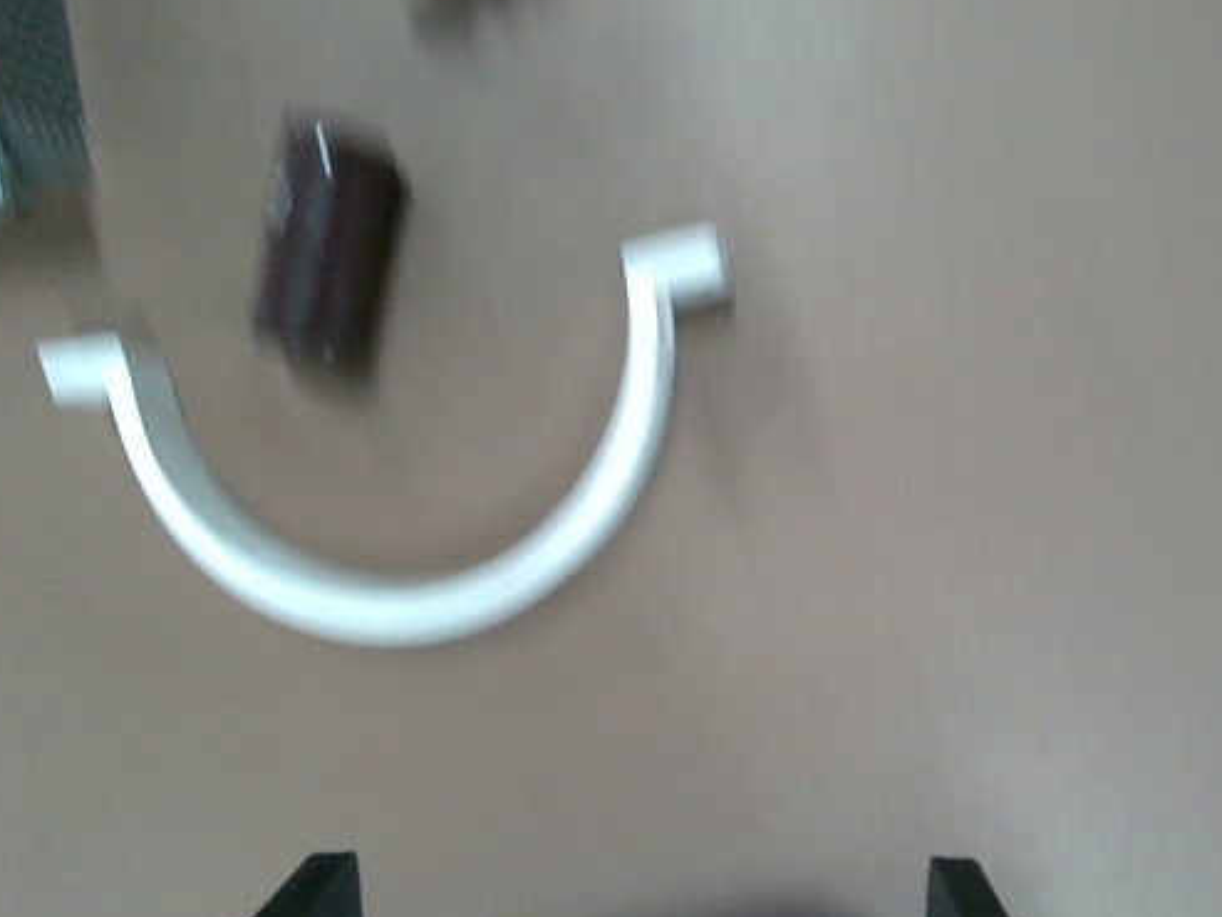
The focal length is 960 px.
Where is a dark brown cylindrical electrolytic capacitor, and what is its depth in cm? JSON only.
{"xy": [335, 201], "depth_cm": 26.0}
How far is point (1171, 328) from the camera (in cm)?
26.5
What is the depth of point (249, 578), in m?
0.272
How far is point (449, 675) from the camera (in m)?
0.298
